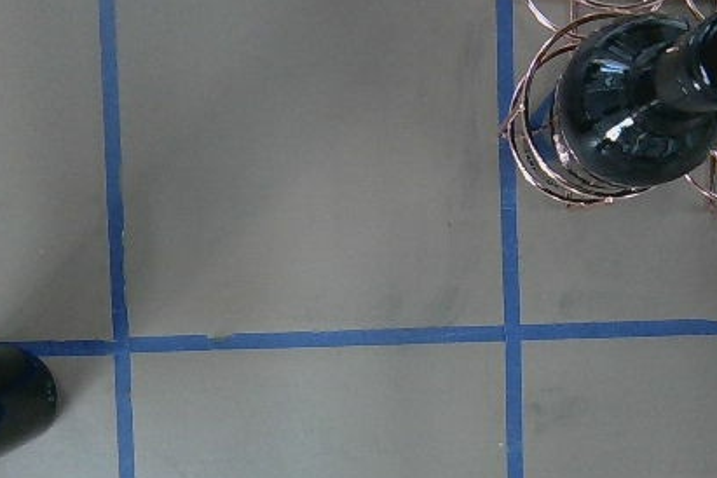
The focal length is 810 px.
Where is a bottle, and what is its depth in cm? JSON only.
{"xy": [649, 89], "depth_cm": 29.2}
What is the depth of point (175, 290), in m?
0.503
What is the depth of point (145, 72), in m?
0.495
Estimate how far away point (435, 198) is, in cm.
49.6
